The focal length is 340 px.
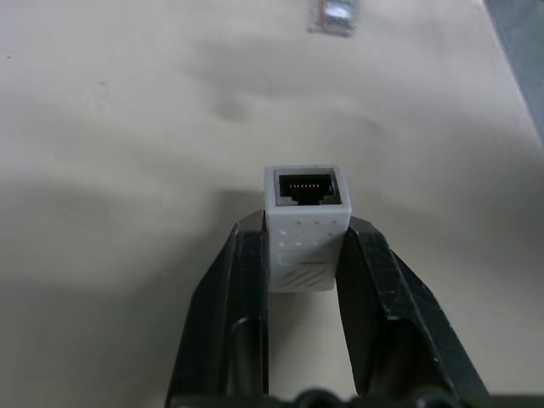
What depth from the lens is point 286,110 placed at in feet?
0.461

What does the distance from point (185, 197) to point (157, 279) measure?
29mm

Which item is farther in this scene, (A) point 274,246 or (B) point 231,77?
(B) point 231,77

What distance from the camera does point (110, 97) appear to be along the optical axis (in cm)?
12.7

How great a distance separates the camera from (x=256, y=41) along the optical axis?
15.9 centimetres

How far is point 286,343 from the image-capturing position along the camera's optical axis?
9.4 cm

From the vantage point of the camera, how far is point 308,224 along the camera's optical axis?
82 millimetres

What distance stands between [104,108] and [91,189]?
36 millimetres

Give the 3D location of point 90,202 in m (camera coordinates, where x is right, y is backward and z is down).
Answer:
(-0.057, -0.105, -0.001)

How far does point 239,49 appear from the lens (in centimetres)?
15.3

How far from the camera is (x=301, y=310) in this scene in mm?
99

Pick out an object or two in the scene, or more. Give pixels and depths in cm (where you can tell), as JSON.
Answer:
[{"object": "clear plug", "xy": [332, 16]}, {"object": "white coupler", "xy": [308, 208], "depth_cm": 8.1}]

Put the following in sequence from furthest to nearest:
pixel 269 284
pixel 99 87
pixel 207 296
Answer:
pixel 99 87
pixel 269 284
pixel 207 296

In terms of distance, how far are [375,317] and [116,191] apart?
8.7cm

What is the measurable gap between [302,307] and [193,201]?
0.049 metres

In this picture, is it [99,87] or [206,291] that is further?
[99,87]

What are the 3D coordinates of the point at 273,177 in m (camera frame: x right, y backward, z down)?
(0.001, -0.084, -0.007)

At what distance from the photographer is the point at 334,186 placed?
8.4 cm
